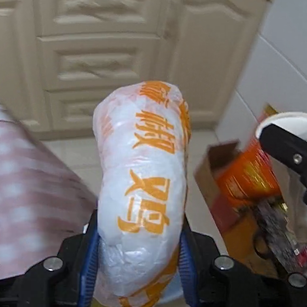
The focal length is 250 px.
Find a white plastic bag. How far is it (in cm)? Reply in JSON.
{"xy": [144, 182], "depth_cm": 9.8}
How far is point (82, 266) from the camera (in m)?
0.08
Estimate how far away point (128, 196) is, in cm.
9.5
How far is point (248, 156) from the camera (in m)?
0.84
